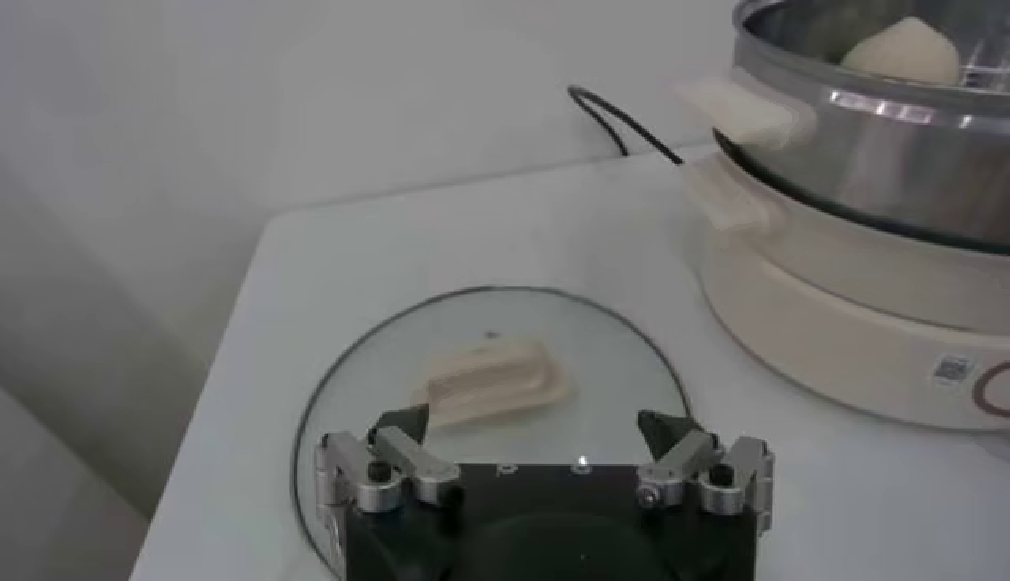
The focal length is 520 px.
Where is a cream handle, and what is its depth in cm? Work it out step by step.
Location: (493, 379)
Opposite edges: (413, 396), (559, 363)
Apparent span = sqrt((559 - 413)^2 + (396 - 363)^2) = 150 px
True span ≈ 10.2 cm
Distance = focal length * true span / apparent span = 520 * 10.2 / 150 = 35.4 cm
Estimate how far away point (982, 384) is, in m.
0.306
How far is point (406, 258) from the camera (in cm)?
53.3
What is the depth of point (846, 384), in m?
0.344
